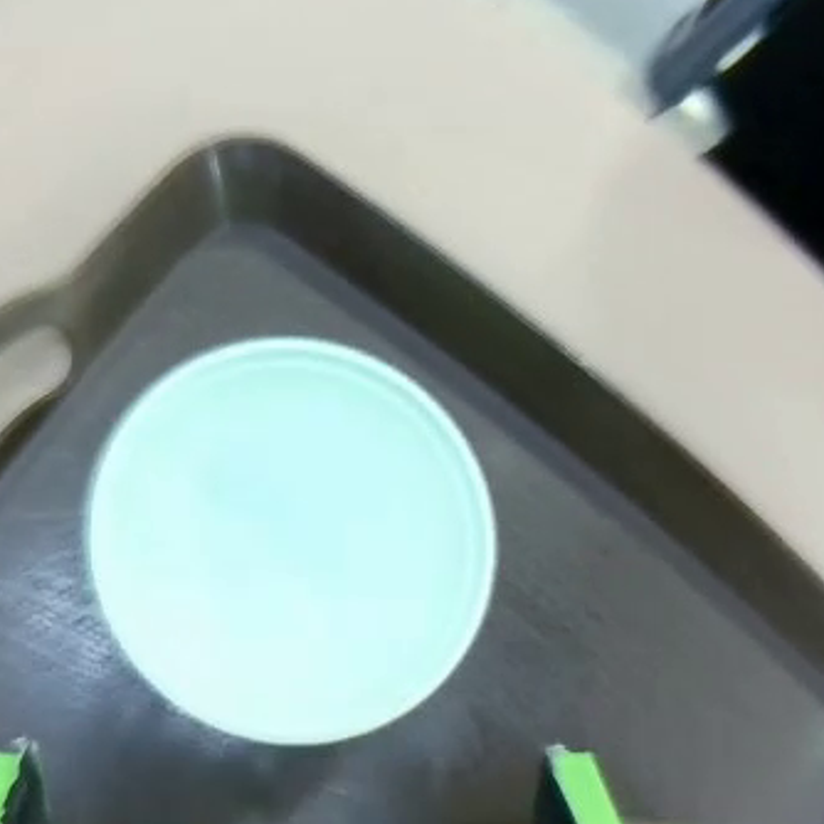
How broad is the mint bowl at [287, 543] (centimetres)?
11.4 cm
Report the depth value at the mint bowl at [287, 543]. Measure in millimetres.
249 mm
